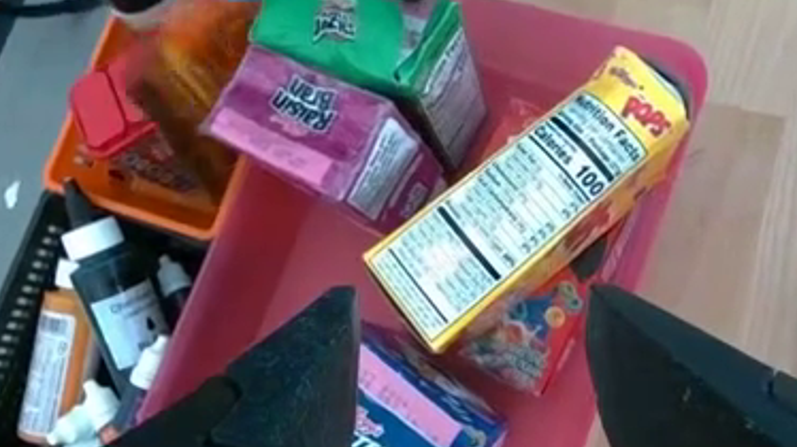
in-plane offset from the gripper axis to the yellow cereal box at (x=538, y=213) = Right 3.5 centimeters and down 3.3 centimeters.
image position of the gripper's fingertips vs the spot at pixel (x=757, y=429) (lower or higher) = Higher.
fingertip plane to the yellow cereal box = 12.0 centimeters.
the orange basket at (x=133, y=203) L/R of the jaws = Left.
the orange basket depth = 36.5 centimeters.
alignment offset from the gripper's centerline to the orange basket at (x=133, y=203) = Left 15.5 centimeters and down 7.7 centimeters.
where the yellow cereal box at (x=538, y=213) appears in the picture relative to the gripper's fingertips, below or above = Above.
